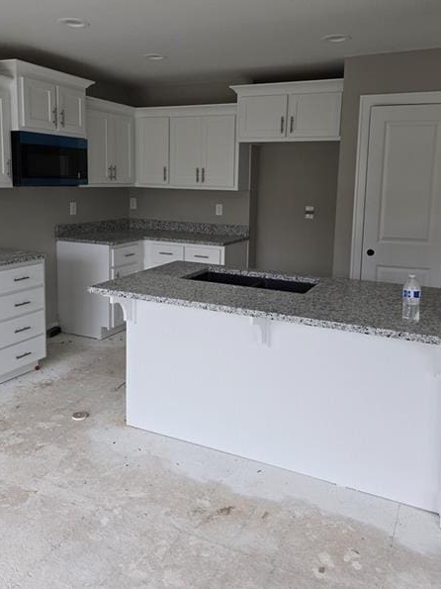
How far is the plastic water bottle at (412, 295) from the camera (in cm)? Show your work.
Edge pixels: (413, 274), (410, 322)
Physical size ≈ 21.1 cm
Apparent size = sqrt((413 - 410)^2 + (322 - 274)^2) = 48 px
Focal length ≈ 490 px
Distance from the camera = focal length * physical size / apparent size = 490 * 21.1 / 48 = 215.4 cm
